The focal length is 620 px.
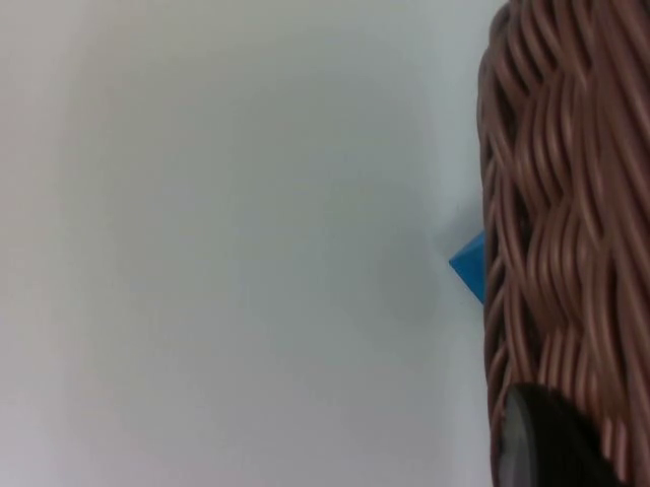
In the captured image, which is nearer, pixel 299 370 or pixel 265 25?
pixel 299 370

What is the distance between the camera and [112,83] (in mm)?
386

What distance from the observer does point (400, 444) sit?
1.252ft

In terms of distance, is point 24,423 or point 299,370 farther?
point 299,370

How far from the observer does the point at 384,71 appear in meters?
0.447

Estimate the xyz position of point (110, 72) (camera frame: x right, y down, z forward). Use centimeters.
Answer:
(-13.5, -11.3, 38.8)

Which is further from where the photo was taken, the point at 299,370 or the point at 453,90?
the point at 453,90

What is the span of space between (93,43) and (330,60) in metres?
0.154

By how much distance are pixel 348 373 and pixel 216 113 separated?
0.610ft

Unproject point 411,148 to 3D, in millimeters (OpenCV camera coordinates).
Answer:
(58, -75, 438)

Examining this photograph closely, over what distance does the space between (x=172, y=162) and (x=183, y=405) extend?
0.146 meters

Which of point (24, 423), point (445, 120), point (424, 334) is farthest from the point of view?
point (445, 120)

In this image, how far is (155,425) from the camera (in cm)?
34.4

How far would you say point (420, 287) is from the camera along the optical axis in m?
0.413

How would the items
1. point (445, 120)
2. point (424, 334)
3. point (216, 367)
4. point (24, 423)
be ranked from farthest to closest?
1. point (445, 120)
2. point (424, 334)
3. point (216, 367)
4. point (24, 423)

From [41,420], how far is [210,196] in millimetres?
156

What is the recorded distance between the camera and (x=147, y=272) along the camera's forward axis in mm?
364

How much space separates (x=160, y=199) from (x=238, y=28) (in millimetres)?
133

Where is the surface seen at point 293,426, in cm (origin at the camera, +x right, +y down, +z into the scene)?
(-2.1, 10.1, 36.6)

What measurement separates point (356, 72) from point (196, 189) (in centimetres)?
14.5

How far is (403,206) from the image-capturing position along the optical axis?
425 mm

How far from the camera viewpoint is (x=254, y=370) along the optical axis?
36.7 centimetres

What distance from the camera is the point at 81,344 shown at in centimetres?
34.4
